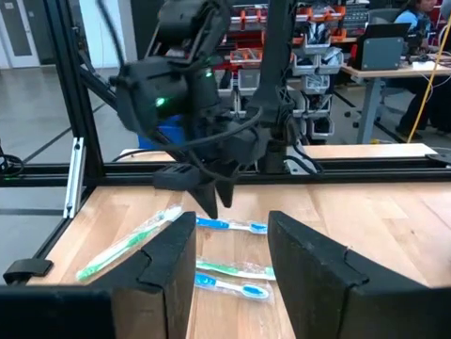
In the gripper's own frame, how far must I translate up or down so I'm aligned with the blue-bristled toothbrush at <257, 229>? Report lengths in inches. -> down: 7.6
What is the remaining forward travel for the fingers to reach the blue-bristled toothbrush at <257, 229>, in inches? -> 12.2
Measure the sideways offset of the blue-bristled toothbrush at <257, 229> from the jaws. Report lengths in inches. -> right: 3.0
